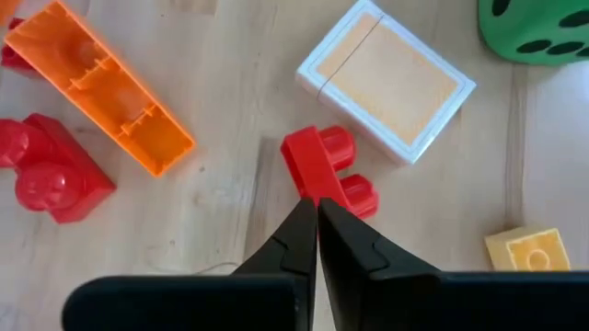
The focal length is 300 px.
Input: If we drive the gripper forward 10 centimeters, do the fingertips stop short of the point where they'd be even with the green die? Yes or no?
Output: No.
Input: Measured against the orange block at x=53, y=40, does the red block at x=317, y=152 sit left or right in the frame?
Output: right
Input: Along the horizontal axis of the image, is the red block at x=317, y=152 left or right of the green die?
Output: left
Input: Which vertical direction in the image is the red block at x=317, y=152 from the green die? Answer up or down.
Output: down
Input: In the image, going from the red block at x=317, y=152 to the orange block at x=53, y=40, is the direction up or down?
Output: up
